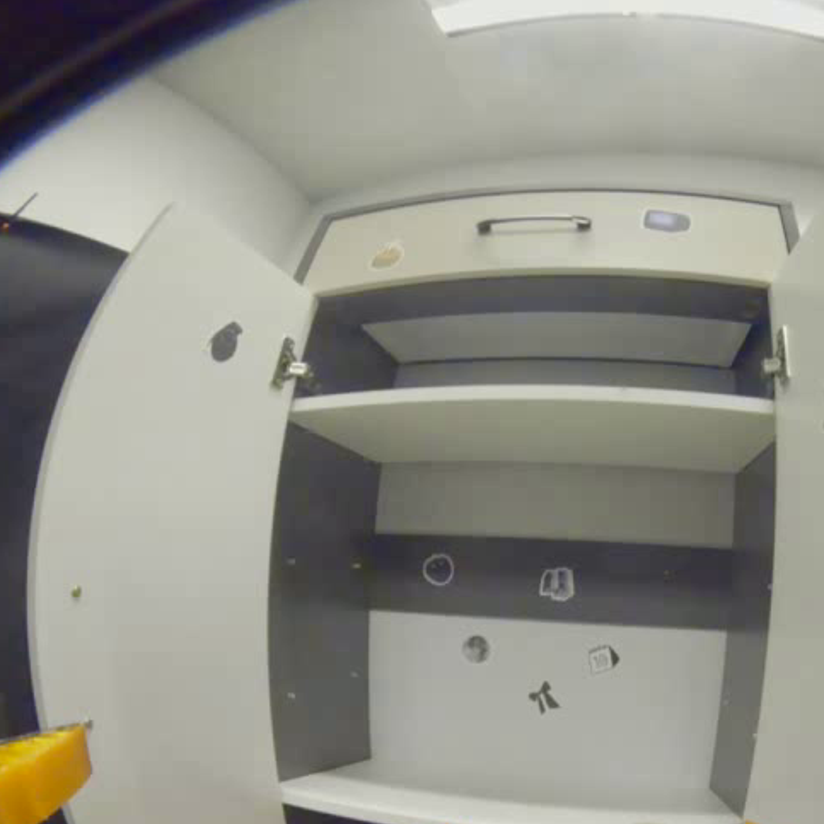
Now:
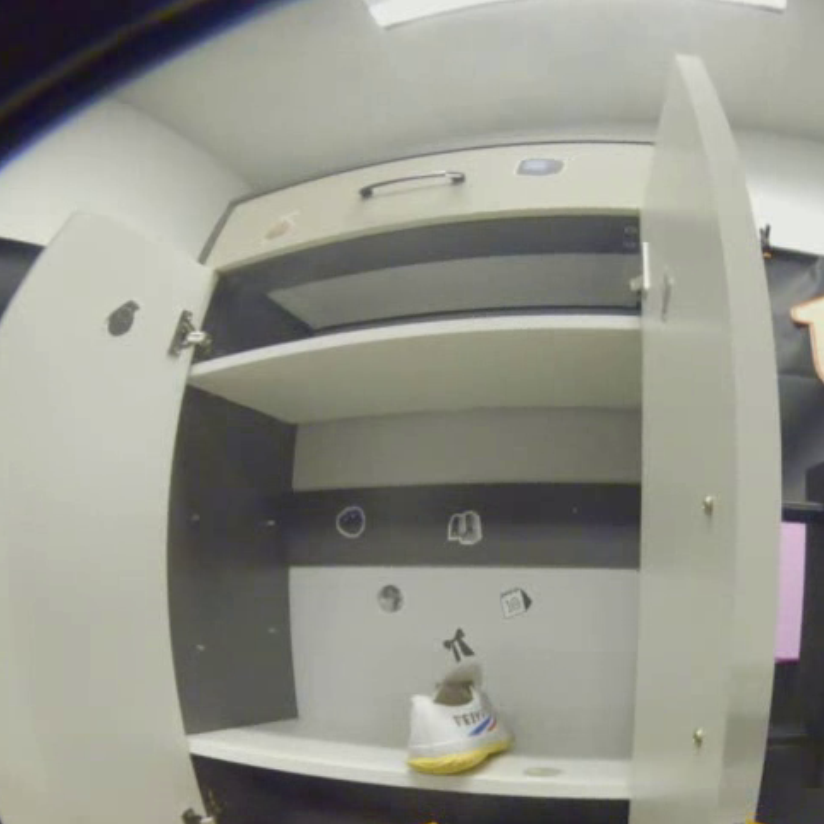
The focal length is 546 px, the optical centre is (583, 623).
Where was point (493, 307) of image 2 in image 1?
[589, 358]
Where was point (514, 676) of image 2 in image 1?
[600, 730]
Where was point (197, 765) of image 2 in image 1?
[289, 815]
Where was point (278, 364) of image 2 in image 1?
[391, 409]
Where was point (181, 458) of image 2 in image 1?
[282, 496]
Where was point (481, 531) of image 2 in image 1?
[574, 588]
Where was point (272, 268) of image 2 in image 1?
[375, 299]
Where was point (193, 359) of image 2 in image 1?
[295, 392]
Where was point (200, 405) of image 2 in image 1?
[298, 441]
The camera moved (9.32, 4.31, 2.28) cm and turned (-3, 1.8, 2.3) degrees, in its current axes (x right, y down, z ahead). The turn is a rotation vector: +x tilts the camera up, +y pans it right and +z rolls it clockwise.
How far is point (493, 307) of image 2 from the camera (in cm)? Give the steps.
In image 1: (589, 358)
Lens distortion: too large to triangulate
Depth by eye: about 62.8 cm
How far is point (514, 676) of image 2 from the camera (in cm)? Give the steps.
In image 1: (600, 730)
Lens distortion: too large to triangulate
Depth by eye: about 72.2 cm
